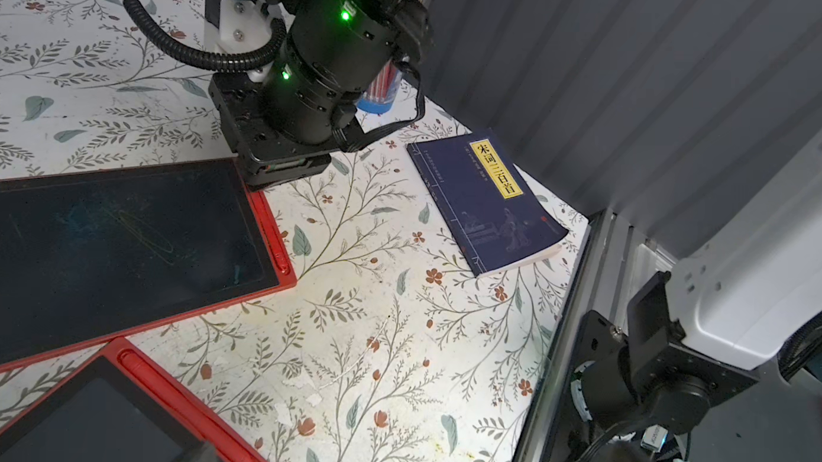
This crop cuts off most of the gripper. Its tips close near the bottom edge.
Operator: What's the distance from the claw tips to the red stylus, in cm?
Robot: 29.1 centimetres.
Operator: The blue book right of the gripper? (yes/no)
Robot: Yes.
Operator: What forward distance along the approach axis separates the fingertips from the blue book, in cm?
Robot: 38.6 centimetres.
